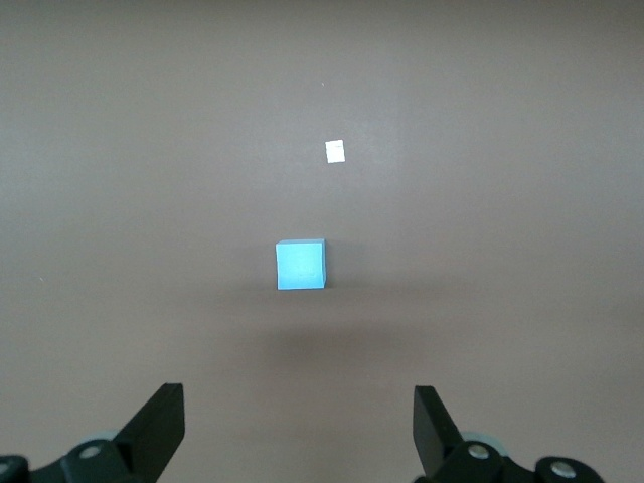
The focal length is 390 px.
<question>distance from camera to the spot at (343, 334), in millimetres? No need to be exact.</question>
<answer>approximately 573 mm</answer>
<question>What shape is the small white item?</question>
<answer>It is roughly square.</answer>
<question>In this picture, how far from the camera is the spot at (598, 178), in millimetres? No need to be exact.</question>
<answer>approximately 538 mm</answer>
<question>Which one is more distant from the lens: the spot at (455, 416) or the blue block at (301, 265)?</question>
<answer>the spot at (455, 416)</answer>
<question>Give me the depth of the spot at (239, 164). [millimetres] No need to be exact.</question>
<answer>approximately 552 mm</answer>
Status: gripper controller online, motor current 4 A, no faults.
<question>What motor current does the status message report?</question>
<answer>4 A</answer>
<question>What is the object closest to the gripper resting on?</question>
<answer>It is resting on a plain greyish-brown surface.</answer>
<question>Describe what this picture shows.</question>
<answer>A light blue cube and a small white square sit on a plain greyish-brown surface, with two black gripper fingers at the bottom edge.</answer>
